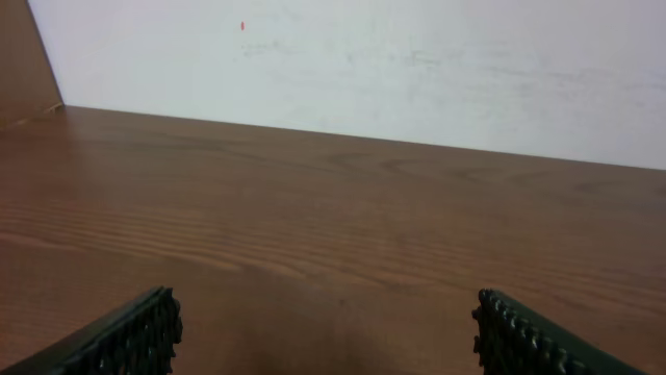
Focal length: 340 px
Q: Camera distance of the surface at x=197, y=208?
(A) 39.0 centimeters
(B) 103.9 centimeters
(C) 63.7 centimeters
A: A
Q: Okay, the surface at x=165, y=89 versus the surface at x=130, y=260: which one's closer to the camera?
(A) the surface at x=130, y=260
(B) the surface at x=165, y=89
A: A
Q: The surface at x=24, y=350 is how far from the camera?
(A) 23.6 centimeters
(B) 37.4 centimeters
A: A
Q: Now determine: the surface at x=369, y=96 or the surface at x=428, y=291, which is farther from the camera?
(A) the surface at x=428, y=291
(B) the surface at x=369, y=96
A: B
Q: Find the distance between the surface at x=56, y=216 and the camera.
(A) 8.6 centimeters
(B) 35.8 centimeters
(C) 17.6 centimeters
(D) 4.2 centimeters
A: B
